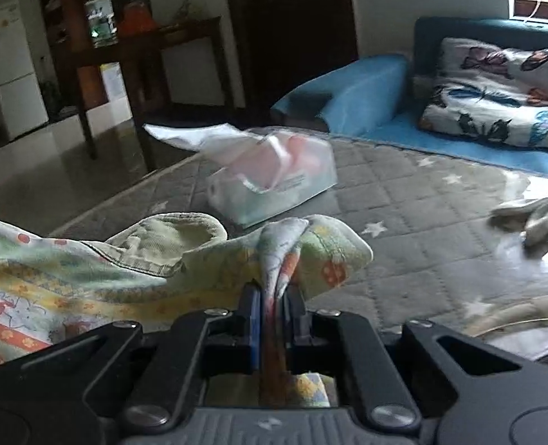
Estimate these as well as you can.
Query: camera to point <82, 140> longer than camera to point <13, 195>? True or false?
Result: true
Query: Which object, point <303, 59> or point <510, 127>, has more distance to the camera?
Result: point <303, 59>
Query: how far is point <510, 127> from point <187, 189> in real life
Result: 3.7 feet
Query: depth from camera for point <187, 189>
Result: 1.7 feet
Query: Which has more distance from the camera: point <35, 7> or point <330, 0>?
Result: point <35, 7>
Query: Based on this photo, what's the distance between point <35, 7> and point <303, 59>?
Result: 11.5 feet
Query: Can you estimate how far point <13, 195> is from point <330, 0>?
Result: 8.0 feet
